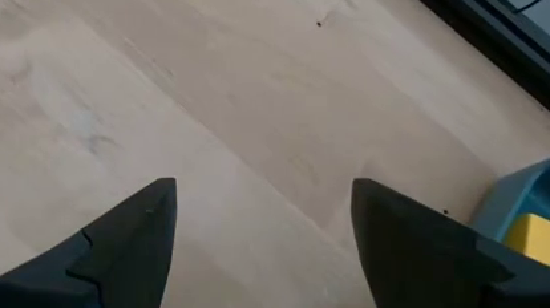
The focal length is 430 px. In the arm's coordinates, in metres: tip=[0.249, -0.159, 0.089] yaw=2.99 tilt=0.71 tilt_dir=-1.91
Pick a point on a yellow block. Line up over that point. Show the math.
Yellow block: at (546, 243)
Going straight down, the gripper lands at: (212, 227)
Offset right in the picture ≈ 0.155 m
Offset up in the picture ≈ -0.007 m
Picture right, in the arm's axes = (cos(yaw), sin(yaw)) = (cos(2.99), sin(2.99)) = (-0.989, 0.151)
Picture up, in the arm's axes = (-sin(yaw), cos(yaw)) = (-0.151, -0.989)
Move = offset right * picture right + offset up * picture up = 0.155 * (-0.989, 0.151) + (-0.007) * (-0.151, -0.989) = (-0.152, 0.030) m
Goal = tip + move = (0.249, -0.159) + (-0.152, 0.030) = (0.097, -0.129) m
Length of the move = sqrt((-0.152)^2 + 0.030^2) = 0.155 m
Lined up to begin with (within 0.02 m)? 0.155 >= 0.02, so no
